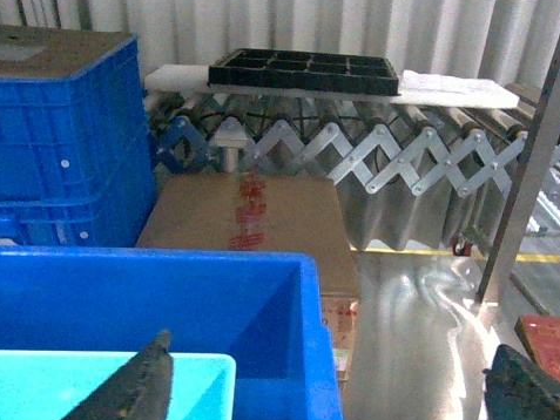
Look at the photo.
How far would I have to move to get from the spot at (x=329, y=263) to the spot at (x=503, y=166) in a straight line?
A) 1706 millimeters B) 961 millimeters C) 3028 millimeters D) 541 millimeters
D
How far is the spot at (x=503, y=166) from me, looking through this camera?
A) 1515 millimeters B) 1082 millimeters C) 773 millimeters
B
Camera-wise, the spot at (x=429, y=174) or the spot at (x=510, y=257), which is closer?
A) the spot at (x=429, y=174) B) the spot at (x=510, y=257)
B
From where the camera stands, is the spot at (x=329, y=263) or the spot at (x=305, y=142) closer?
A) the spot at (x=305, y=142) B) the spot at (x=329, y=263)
B
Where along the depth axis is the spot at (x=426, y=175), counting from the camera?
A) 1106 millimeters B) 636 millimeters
A
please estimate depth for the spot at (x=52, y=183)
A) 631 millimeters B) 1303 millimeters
A
